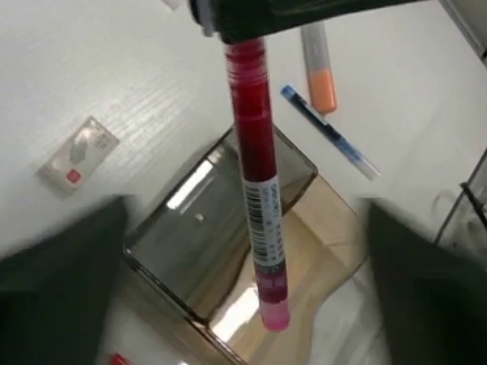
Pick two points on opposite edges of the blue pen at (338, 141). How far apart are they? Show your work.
Real size ≈ 14.3 cm
Endpoints: (283, 88), (376, 177)
Size in pixels = √((376 - 283)² + (177 - 88)²) = 129 px
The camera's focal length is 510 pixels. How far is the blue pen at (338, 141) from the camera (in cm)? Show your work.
Distance = focal length × real size / size in pixels = 510 × 14.3 / 129 = 56.5 cm
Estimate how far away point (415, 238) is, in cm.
10.6
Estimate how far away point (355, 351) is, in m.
0.488
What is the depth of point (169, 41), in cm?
47.1
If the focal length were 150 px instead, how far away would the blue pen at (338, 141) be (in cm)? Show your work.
Distance = focal length × real size / size in pixels = 150 × 14.3 / 129 = 16.6 cm
